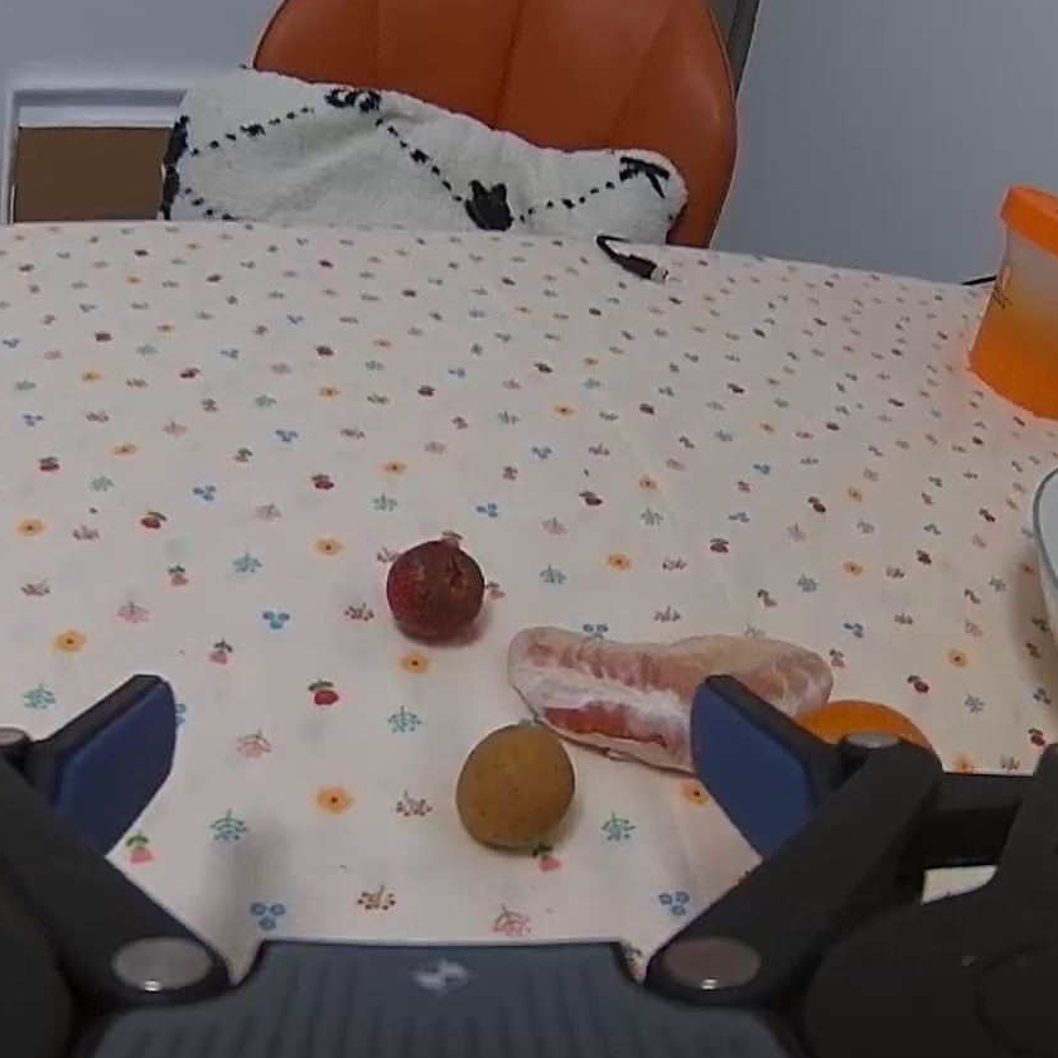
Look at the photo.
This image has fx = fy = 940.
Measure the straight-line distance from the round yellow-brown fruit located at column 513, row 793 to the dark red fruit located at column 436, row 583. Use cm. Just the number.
6.4

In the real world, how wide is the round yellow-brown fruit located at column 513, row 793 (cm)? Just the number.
2.5

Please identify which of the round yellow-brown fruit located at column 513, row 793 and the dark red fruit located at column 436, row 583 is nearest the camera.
round yellow-brown fruit

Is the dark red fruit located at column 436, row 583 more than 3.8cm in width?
nope

